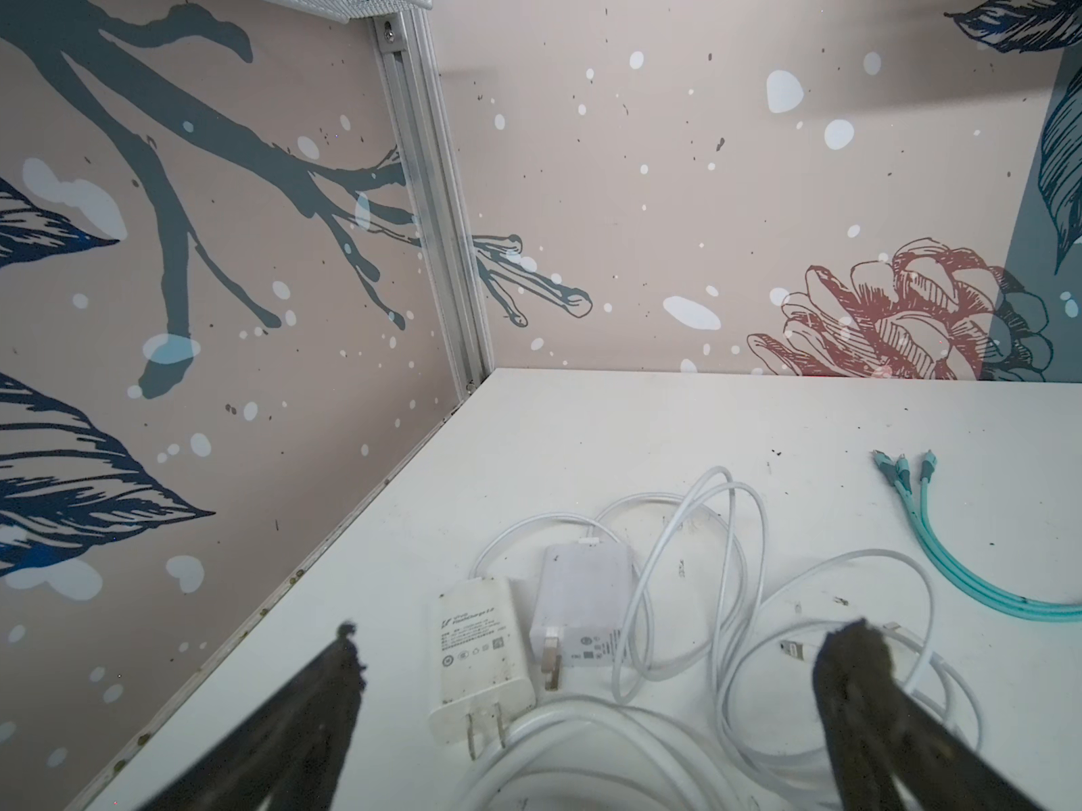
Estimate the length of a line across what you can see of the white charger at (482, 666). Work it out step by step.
True size ≈ 4.4 cm
Endpoints: (434, 666), (528, 667)
Apparent size = √((528 − 434)² + (667 − 666)²) = 94 px
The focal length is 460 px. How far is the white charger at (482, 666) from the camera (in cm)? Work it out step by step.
Depth = focal length × true size / apparent size = 460 × 4.4 / 94 = 21.5 cm
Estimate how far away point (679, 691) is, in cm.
21.3
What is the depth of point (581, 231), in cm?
50.2
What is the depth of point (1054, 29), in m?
0.348
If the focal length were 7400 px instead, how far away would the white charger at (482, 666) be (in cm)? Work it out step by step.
Depth = focal length × true size / apparent size = 7400 × 4.4 / 94 = 346.4 cm
